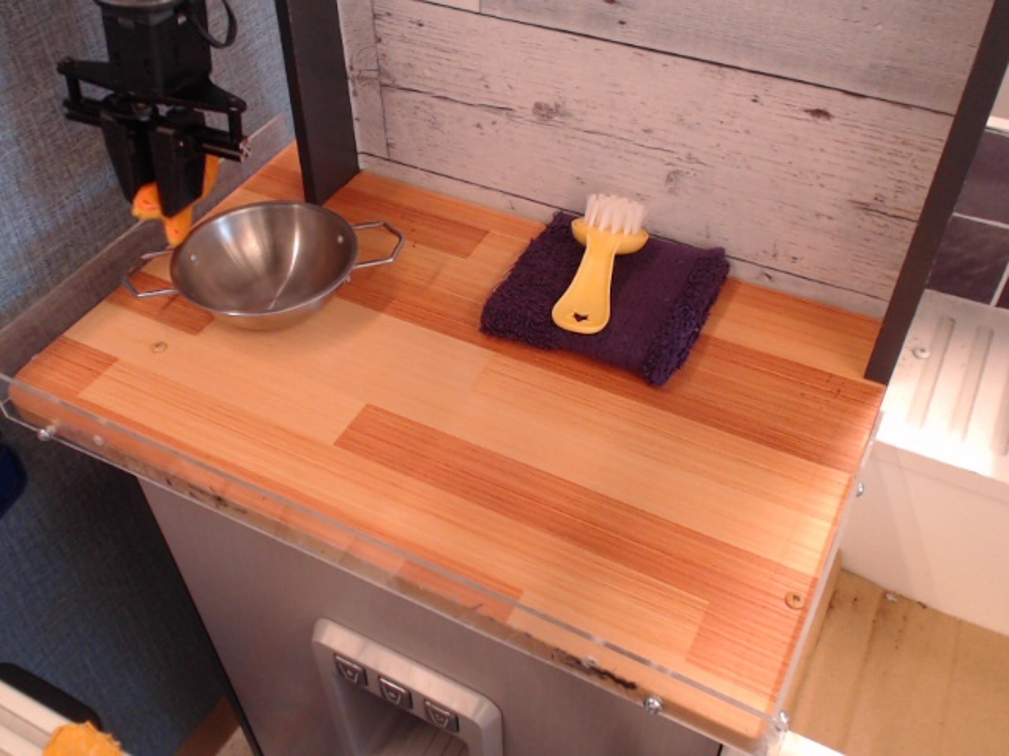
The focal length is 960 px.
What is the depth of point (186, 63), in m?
0.470
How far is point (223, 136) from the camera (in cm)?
47.4
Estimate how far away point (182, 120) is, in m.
0.471
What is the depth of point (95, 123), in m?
0.490
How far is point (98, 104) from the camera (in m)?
0.488
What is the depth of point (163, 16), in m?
0.443
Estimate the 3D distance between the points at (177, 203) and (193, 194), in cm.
1.4
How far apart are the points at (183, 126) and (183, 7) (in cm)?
5.5
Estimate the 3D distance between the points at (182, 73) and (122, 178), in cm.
6.6
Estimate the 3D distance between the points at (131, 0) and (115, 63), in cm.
3.7
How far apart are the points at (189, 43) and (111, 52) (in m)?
0.037
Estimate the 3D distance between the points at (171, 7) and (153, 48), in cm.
2.1
